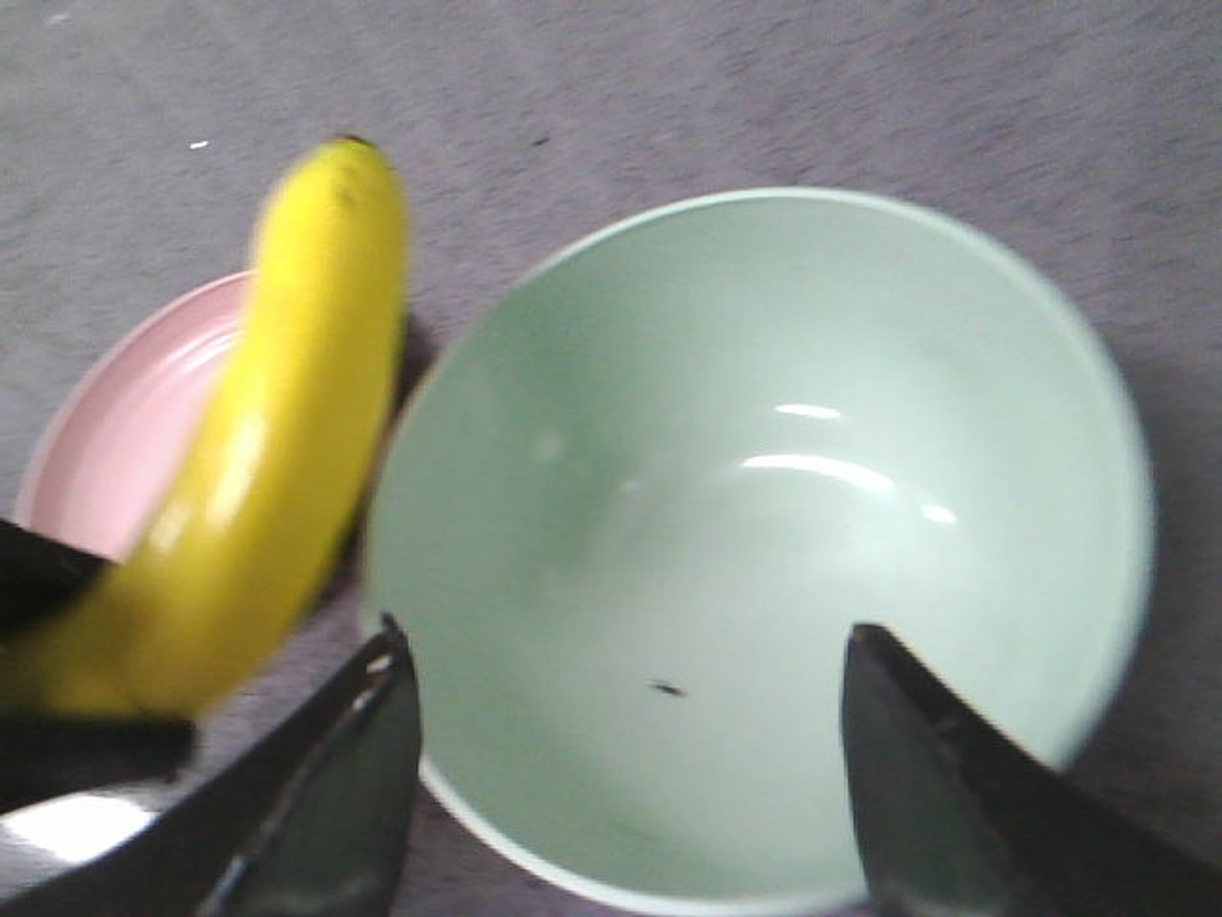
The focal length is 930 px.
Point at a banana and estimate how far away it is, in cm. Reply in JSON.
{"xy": [235, 553], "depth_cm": 22.4}
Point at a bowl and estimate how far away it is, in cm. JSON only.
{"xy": [770, 419], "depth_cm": 32.3}
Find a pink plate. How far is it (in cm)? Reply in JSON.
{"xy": [111, 447], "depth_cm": 47.3}
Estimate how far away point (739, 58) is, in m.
0.470
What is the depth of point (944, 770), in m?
0.079
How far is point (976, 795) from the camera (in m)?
0.075
